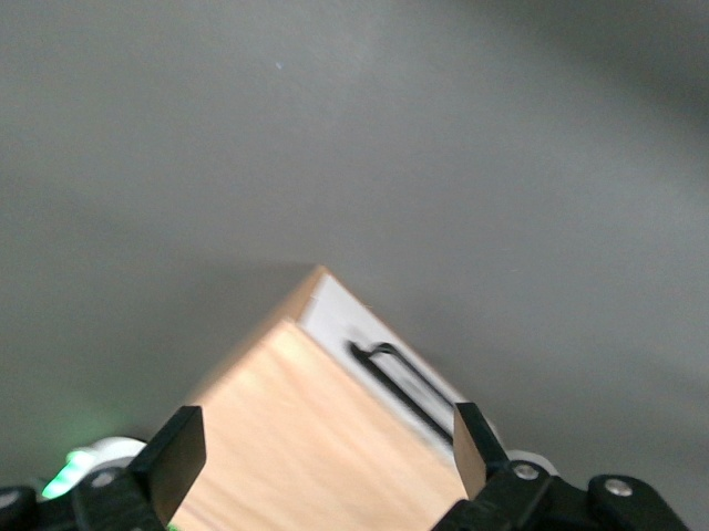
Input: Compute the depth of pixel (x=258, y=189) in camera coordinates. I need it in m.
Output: 0.56
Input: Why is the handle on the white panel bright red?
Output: The handle on the white panel is actually black, not red.
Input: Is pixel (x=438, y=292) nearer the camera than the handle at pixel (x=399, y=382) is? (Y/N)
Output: N
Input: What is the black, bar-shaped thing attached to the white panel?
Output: It is a handle.
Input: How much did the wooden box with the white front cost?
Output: I can't tell what the wooden box cost from the photo.
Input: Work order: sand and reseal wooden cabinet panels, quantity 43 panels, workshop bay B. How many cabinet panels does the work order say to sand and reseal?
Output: 43 panels
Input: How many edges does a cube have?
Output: A cube has 12 edges.
